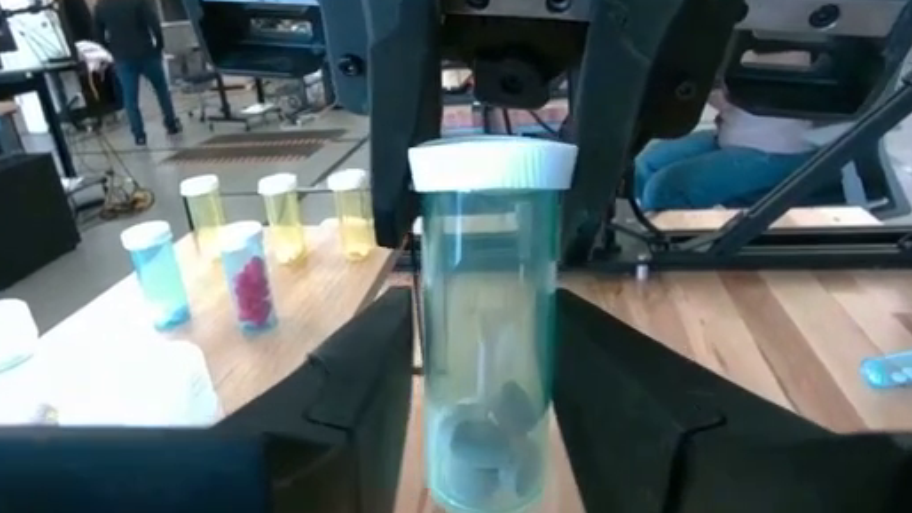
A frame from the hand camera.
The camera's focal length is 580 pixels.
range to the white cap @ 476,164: 0.092 m.
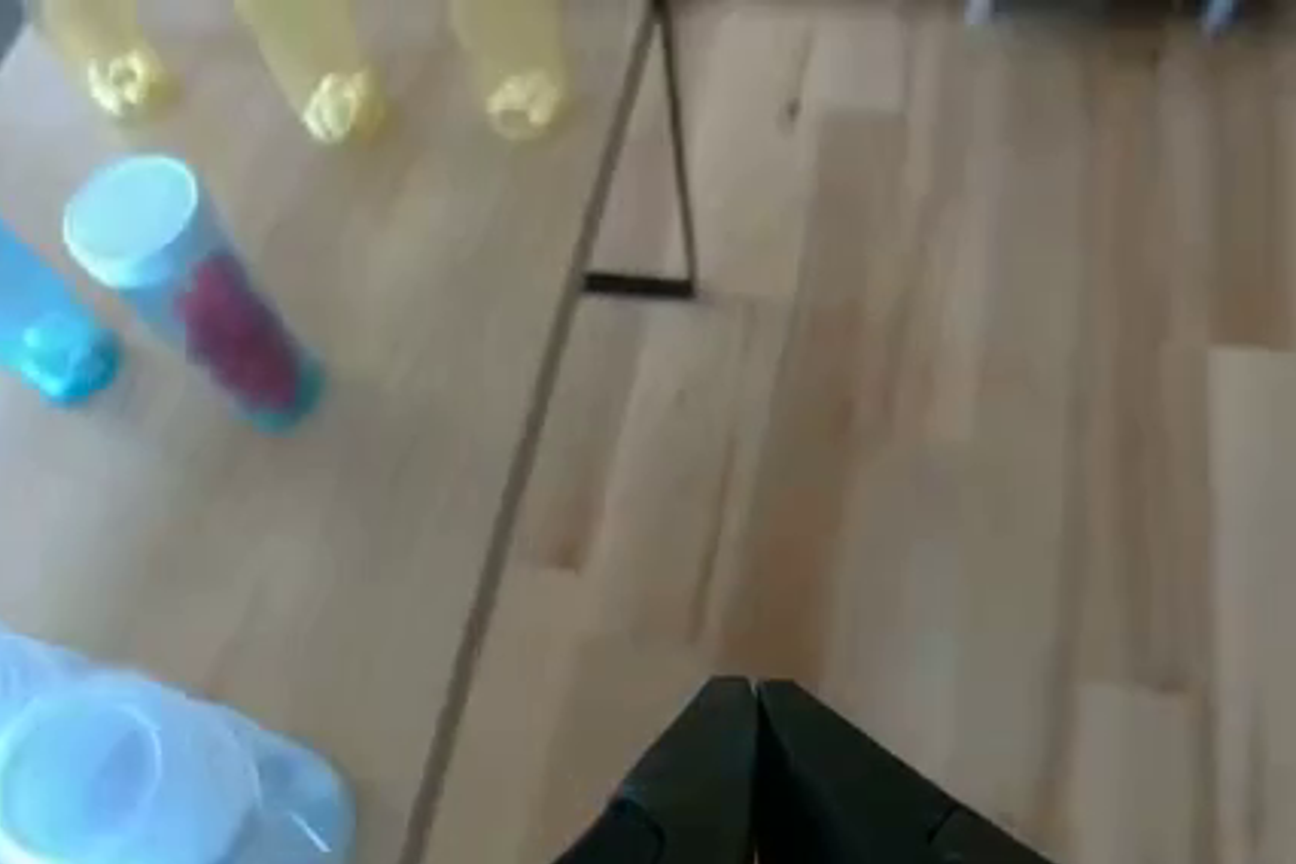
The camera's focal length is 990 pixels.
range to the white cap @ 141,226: 0.184 m.
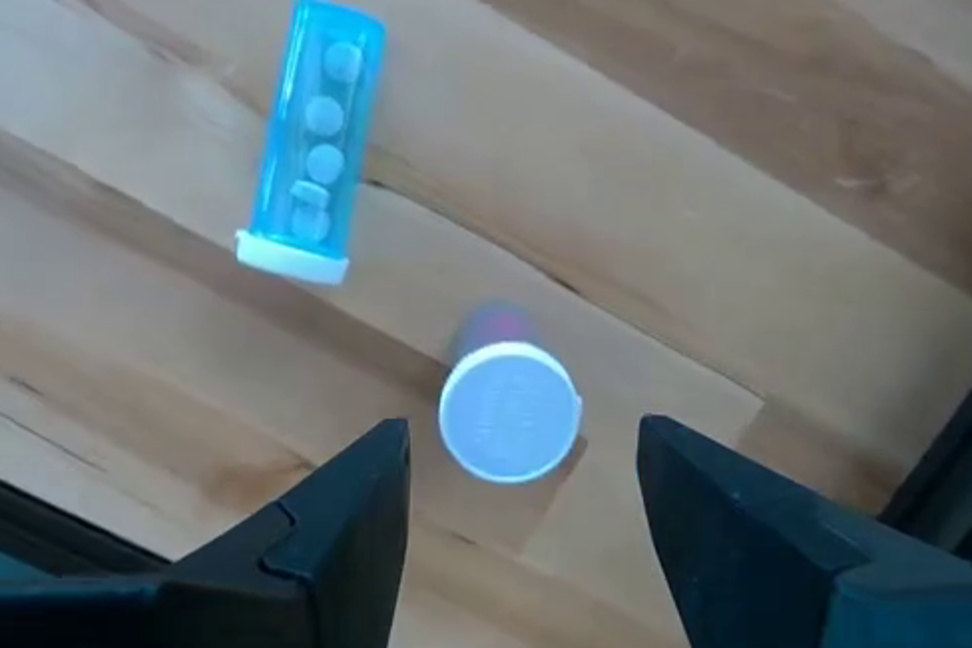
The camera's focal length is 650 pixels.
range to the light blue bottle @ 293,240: 0.161 m.
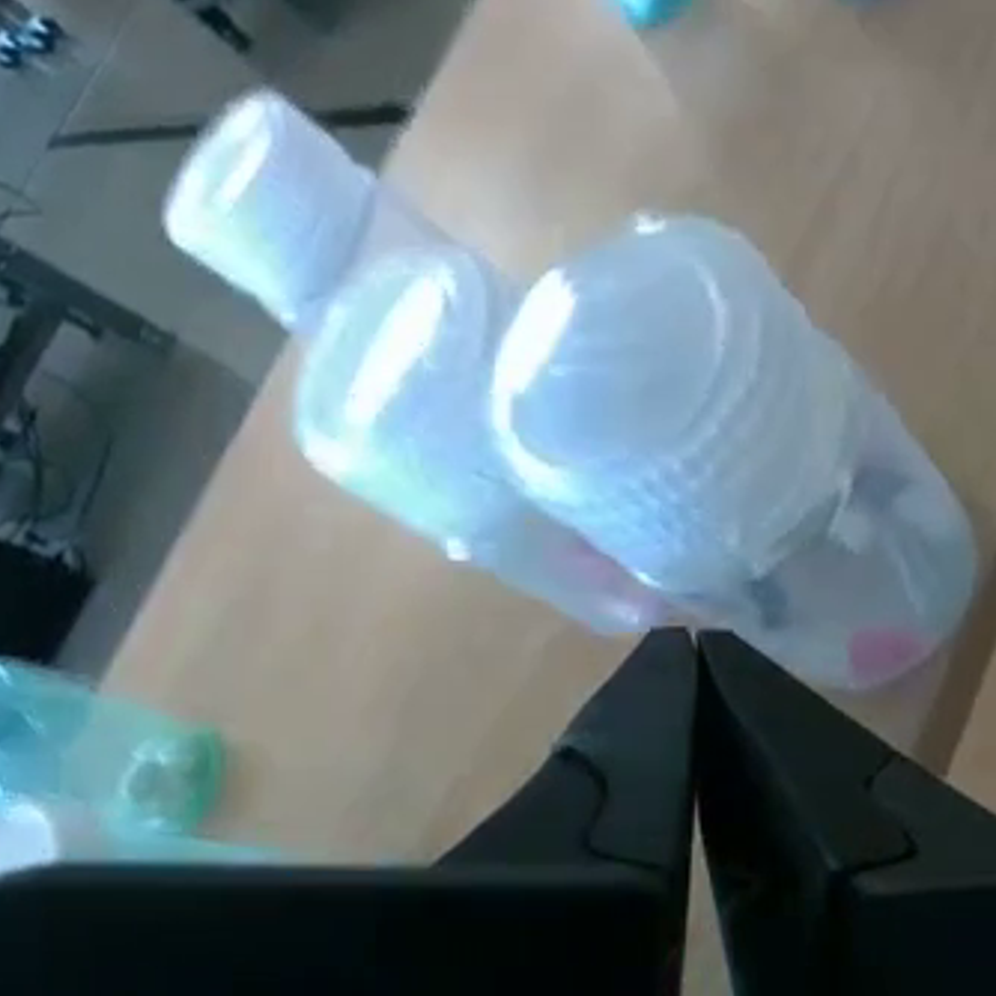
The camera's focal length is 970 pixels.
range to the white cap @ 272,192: 0.165 m.
